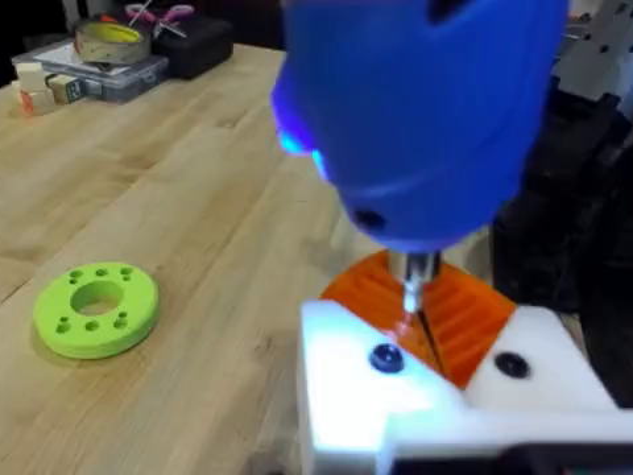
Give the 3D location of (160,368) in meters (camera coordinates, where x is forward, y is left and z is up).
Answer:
(0.330, 0.110, -0.092)

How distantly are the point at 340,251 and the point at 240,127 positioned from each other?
0.932ft

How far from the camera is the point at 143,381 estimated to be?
1.052ft

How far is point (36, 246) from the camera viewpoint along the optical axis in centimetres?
41.7

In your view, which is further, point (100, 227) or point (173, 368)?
point (100, 227)

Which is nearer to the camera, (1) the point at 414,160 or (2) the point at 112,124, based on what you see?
(1) the point at 414,160

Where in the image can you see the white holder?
(443, 395)

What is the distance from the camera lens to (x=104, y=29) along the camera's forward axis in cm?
73.5

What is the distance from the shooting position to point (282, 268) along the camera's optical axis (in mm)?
431

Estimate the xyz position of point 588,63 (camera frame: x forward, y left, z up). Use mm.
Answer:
(387, -209, 134)

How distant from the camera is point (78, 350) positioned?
320mm

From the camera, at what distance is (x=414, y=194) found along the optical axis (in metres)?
0.085

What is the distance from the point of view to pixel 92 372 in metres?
0.321

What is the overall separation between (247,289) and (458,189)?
33.3 centimetres

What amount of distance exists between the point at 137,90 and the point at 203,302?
44.8 centimetres

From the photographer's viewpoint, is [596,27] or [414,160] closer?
[414,160]

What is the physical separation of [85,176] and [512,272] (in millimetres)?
449

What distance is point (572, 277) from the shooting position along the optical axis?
0.450m
